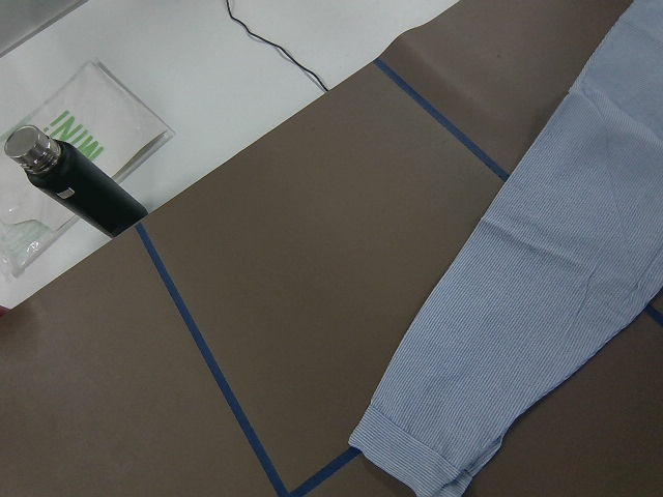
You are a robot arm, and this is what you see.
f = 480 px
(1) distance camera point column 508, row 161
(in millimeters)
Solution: 574 millimeters
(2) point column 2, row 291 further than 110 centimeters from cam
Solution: no
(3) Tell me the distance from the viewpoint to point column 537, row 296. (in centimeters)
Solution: 50.3 centimeters
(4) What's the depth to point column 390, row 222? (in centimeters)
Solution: 57.3 centimeters
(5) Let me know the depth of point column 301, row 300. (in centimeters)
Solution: 55.6 centimeters
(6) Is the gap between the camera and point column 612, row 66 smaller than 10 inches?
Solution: no
